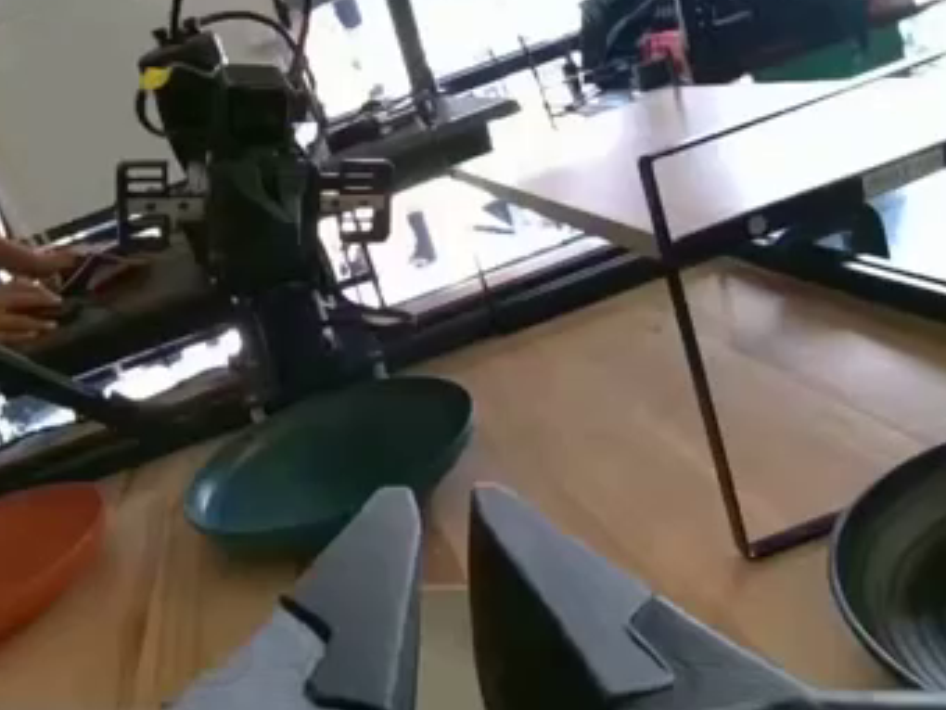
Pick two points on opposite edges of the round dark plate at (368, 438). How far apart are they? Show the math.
Physical size ~ 19.1 cm
Edge pixels: (205, 531), (468, 392)
Apparent size = sqrt((468 - 205)**2 + (531 - 392)**2) = 297 px
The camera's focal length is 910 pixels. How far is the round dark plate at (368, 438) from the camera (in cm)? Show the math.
Distance from the camera = focal length * physical size / apparent size = 910 * 19.1 / 297 = 58.5 cm
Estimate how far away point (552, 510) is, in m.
0.476
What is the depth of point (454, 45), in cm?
309.1
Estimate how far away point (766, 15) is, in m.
2.392
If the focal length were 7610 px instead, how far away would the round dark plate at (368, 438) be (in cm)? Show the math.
Distance from the camera = focal length * physical size / apparent size = 7610 * 19.1 / 297 = 489.4 cm
